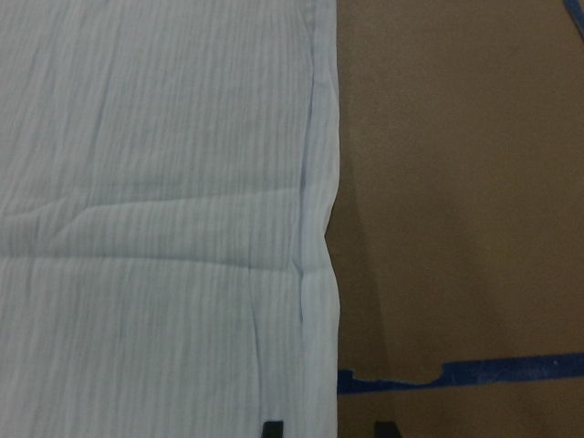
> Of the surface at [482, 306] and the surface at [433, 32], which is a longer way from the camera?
The surface at [433, 32].
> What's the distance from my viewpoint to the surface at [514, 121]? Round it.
23 cm.
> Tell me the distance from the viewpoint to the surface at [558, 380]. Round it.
18 cm.
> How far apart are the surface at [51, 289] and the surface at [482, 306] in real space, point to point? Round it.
20 cm.
